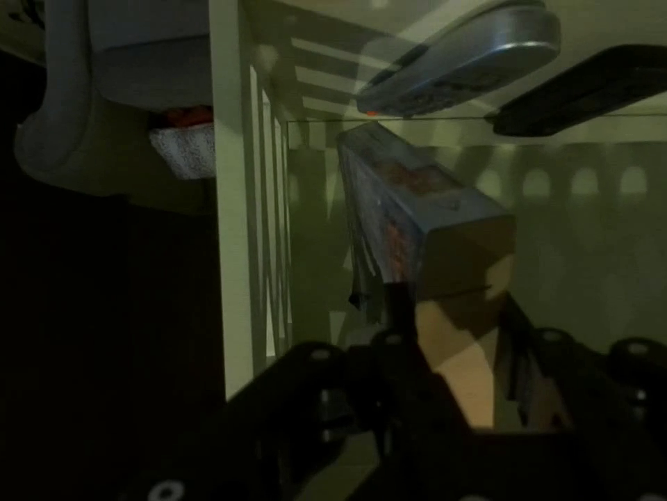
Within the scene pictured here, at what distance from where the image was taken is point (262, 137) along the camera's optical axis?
27.2cm

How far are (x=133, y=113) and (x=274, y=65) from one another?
153.6 cm

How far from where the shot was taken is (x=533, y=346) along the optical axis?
12.1 centimetres

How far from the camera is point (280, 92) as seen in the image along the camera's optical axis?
0.351 metres

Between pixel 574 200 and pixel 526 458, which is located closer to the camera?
pixel 526 458

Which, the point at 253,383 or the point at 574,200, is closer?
the point at 253,383

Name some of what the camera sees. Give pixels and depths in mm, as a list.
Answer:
- book (465, 255): 139 mm

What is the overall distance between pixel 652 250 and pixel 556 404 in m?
0.422

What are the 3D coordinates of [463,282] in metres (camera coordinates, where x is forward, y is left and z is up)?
(0.143, -0.037, -0.009)

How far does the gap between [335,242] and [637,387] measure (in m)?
0.334

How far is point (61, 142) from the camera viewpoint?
1523mm

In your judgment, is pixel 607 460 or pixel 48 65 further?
pixel 48 65

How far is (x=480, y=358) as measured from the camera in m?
0.155

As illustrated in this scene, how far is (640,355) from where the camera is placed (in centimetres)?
11.4

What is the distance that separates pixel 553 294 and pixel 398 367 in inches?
15.01

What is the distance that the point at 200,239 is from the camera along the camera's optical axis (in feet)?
7.917

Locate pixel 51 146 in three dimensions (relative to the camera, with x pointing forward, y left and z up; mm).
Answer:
(1536, 829, 305)

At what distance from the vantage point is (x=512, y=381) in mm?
136
